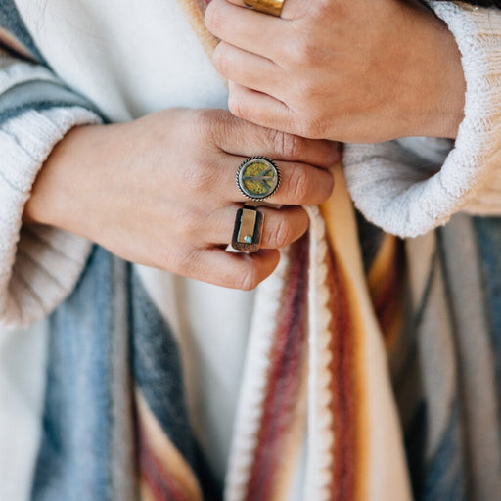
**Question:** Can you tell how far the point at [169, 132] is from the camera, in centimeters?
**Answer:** ~34.3 cm.

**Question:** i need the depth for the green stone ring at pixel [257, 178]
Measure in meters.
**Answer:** ~0.327 m.

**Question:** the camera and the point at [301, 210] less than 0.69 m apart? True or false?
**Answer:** True.

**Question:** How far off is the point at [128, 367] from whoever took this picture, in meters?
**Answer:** ~0.419 m.

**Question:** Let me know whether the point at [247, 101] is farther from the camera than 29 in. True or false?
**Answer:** False.

